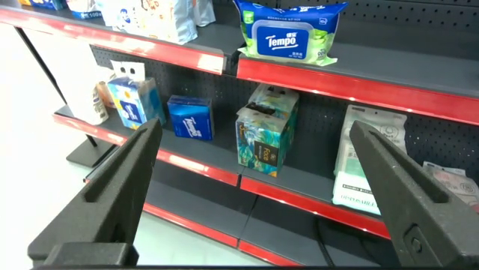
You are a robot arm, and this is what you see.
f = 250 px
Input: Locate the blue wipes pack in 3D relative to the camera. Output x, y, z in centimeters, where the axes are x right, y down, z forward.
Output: (8.7, -18.4, 43.8)
